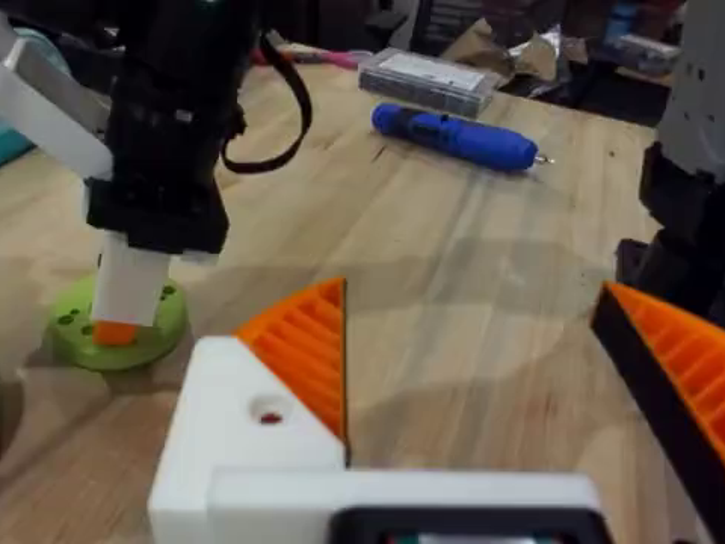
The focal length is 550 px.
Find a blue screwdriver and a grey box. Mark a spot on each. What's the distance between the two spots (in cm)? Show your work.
Blue screwdriver: at (455, 138), depth ≈ 65.9 cm
Grey box: at (429, 79), depth ≈ 79.8 cm
Difference in the image plane ≈ 12.1 cm
Depth difference = 79.8 - 65.9 = 13.9 cm
Distance = √(difference in the image plane² + depth difference²) = √(12.1² + 13.9²) = 18.4 cm
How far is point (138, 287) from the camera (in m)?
0.285
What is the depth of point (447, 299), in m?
0.454
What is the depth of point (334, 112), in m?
0.749
